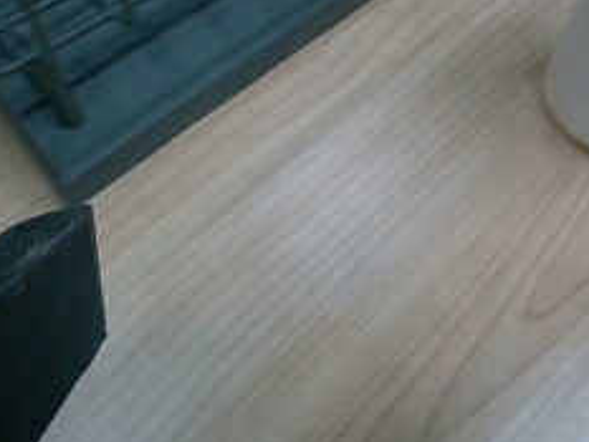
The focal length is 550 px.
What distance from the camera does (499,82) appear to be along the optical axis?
0.218 metres

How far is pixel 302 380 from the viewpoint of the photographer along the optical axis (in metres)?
0.155

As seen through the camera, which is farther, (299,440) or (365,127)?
(365,127)

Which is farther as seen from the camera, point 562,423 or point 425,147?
point 425,147

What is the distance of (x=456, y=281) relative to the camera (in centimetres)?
17.1

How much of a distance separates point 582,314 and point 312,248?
85 mm

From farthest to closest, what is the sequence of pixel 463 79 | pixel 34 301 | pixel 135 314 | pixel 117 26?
1. pixel 463 79
2. pixel 117 26
3. pixel 135 314
4. pixel 34 301

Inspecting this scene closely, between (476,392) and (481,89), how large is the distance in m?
0.121

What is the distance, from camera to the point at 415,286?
0.170 metres

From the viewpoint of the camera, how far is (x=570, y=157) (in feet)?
0.645

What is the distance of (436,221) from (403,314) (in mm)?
37

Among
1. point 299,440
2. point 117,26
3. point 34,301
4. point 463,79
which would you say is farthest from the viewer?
point 463,79

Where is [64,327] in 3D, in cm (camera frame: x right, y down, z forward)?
(-3.3, 1.5, 8.0)

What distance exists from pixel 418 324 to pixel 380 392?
0.078 ft

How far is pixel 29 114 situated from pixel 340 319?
0.123 meters

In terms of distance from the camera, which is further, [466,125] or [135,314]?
[466,125]

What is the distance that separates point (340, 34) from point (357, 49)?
0.012m

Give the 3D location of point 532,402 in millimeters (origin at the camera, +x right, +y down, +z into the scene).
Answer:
(66, 50, 150)

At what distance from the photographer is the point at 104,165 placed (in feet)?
0.611

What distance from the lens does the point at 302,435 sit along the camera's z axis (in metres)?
0.147

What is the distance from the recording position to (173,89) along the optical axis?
0.646 ft

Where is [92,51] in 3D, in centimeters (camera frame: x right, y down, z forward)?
(-7.2, -6.0, 19.3)

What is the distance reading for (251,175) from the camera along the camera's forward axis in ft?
0.640
